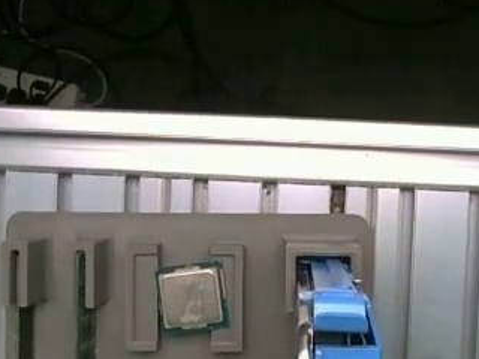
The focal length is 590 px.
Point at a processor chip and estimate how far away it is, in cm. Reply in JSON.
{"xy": [190, 289], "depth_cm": 32.1}
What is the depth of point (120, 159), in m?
0.342
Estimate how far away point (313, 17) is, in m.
1.148
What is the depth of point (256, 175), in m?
0.342
